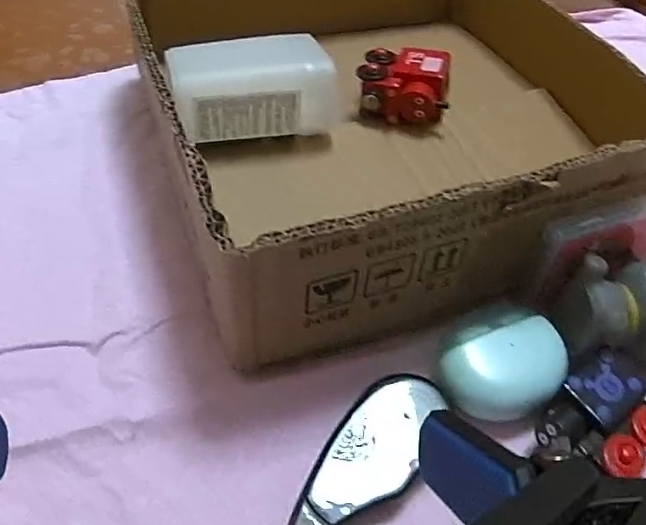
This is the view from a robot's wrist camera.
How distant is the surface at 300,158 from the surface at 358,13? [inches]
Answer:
Close to 6.6 inches.
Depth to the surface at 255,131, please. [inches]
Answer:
Looks like 12.3 inches.
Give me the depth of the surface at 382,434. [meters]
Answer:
The surface at 382,434 sits about 0.229 meters away.
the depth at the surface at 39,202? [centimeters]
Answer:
Depth: 31.2 centimeters.
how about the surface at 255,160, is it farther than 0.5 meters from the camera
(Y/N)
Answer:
N
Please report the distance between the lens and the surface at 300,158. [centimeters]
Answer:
Close to 32.2 centimeters.
